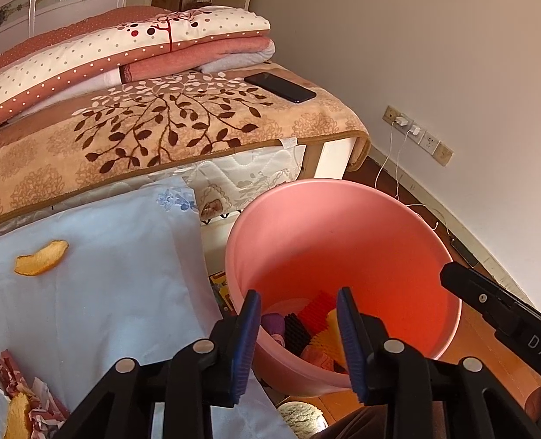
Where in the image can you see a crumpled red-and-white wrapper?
[13, 380]

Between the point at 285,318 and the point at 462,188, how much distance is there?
1.07m

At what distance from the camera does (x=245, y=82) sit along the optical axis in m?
0.53

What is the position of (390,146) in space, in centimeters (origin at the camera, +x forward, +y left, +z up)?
(127.8, -62.3, 39.0)

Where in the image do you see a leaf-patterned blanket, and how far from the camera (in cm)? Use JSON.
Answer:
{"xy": [144, 127], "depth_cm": 37.1}

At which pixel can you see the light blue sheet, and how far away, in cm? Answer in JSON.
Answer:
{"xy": [122, 270], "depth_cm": 21.8}

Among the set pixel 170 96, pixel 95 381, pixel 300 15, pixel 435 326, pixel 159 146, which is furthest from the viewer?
pixel 300 15

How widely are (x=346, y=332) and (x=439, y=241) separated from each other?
217mm

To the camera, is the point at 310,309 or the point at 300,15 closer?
the point at 310,309

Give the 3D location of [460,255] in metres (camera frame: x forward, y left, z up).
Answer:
(0.959, -0.828, -0.156)

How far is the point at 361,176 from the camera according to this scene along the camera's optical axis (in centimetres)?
123.9

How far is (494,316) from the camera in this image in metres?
0.09

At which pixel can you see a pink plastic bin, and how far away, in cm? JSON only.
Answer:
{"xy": [384, 240], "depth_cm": 30.5}

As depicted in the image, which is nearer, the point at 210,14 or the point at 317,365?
the point at 317,365

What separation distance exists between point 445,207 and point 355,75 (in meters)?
0.88

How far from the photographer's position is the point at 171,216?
26.5 centimetres

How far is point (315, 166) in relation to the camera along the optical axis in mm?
565

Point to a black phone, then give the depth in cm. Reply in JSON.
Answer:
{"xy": [279, 86], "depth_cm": 52.2}

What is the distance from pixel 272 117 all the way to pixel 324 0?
1.52 m

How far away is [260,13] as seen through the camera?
73.03 inches

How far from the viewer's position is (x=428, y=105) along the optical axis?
3.323ft

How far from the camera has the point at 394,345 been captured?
0.231ft
